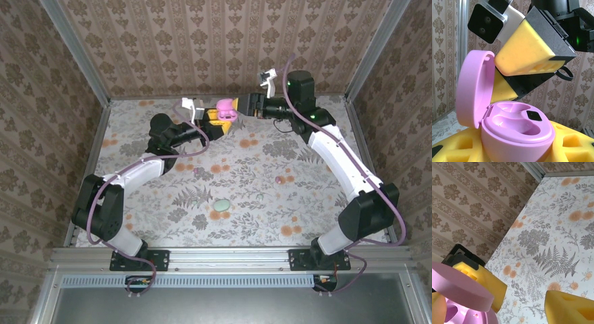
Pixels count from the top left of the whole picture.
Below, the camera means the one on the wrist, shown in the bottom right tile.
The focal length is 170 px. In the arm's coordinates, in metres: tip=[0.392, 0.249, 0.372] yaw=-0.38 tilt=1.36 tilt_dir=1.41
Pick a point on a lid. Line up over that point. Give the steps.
Lid: at (462, 286)
Going straight down, the gripper lands at: (495, 298)
Error right in the picture ≈ -0.008 m
Error up in the picture ≈ 0.003 m
Picture right, in the arm's axes = (cos(yaw), sin(yaw)) = (cos(-0.38), sin(-0.38)) = (0.929, -0.371)
Picture up, in the arm's axes = (-sin(yaw), cos(yaw)) = (0.371, 0.929)
Move = error right * picture right + error up * picture up = -0.008 * (0.929, -0.371) + 0.003 * (0.371, 0.929) = (-0.006, 0.006) m
Target = tip + move = (0.392, 0.249) + (-0.006, 0.006) = (0.386, 0.255) m
Distance to move = sqrt((-0.006)^2 + 0.006^2) = 0.008 m
Lined up to begin with (within 0.02 m)? 0.008 < 0.02, so yes
